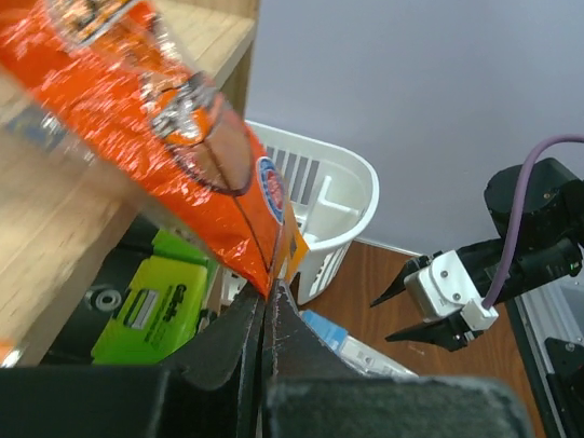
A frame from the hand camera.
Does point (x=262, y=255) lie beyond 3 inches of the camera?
Yes

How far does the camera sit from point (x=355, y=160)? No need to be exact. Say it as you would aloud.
Twenty-nine inches

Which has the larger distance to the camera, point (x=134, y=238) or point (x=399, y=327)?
Point (x=399, y=327)

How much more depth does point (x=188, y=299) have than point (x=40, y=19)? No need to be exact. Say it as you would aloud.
Eight inches

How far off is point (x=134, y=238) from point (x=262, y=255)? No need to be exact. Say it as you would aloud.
Nine inches

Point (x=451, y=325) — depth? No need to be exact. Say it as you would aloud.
Fourteen inches

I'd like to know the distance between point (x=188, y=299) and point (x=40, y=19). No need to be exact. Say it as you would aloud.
Nine inches

